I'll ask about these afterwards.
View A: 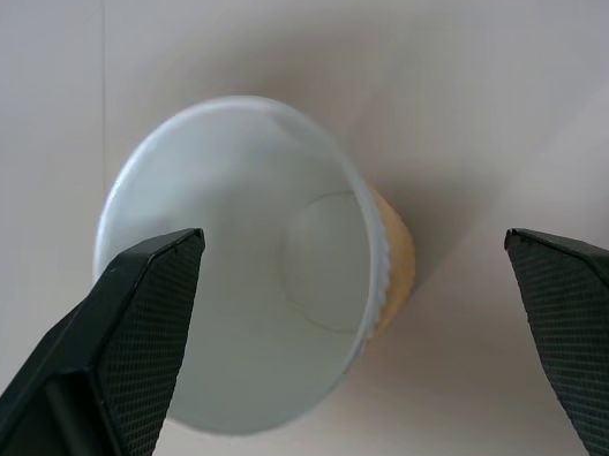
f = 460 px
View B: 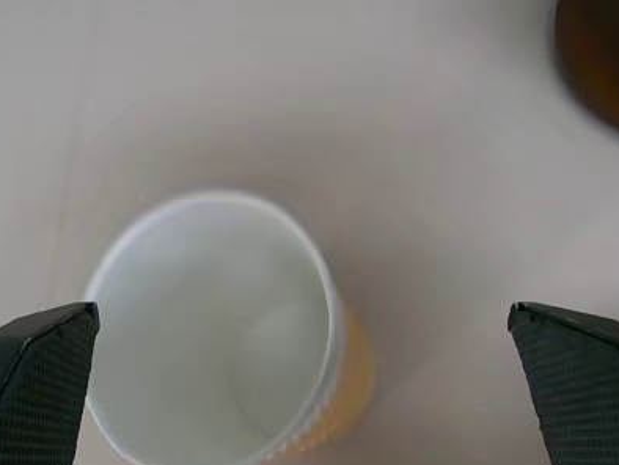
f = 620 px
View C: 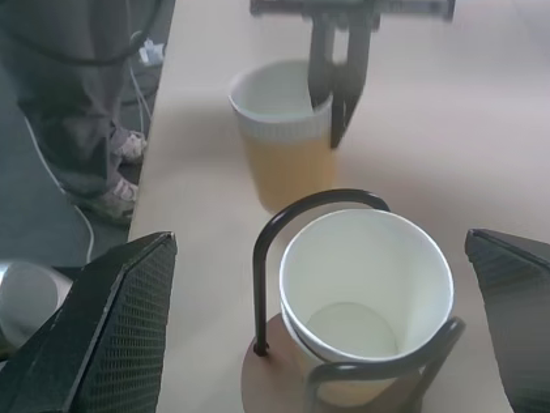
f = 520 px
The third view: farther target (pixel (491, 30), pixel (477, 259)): Pixel (491, 30)
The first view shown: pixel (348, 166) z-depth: 3.7 inches
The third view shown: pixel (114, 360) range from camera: 2.7 inches
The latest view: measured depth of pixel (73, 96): 41.8 inches
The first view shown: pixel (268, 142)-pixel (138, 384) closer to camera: Pixel (138, 384)
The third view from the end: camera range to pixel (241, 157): 4.8 inches
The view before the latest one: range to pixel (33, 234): 11.3 inches
